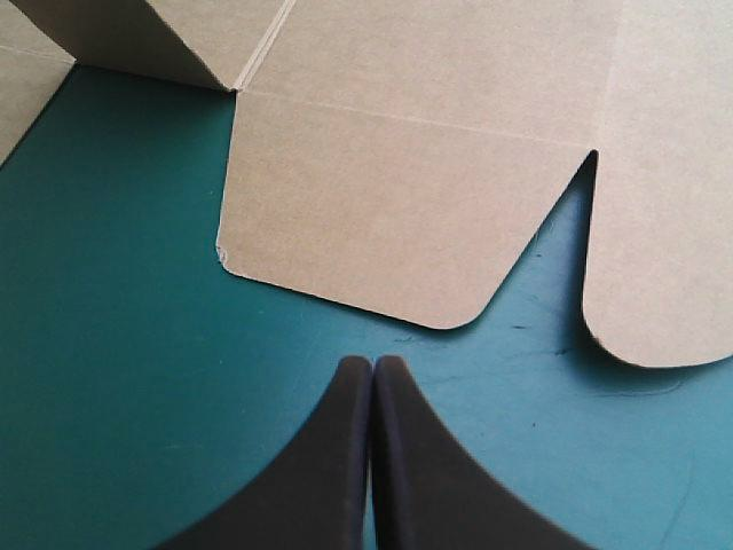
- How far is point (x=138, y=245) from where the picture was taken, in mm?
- 261 mm
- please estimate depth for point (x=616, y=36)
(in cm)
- 30.7 cm
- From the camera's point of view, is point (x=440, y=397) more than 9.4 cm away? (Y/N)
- Y
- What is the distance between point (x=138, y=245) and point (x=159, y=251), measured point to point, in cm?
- 1.1 cm
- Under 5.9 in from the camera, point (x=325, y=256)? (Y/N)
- N
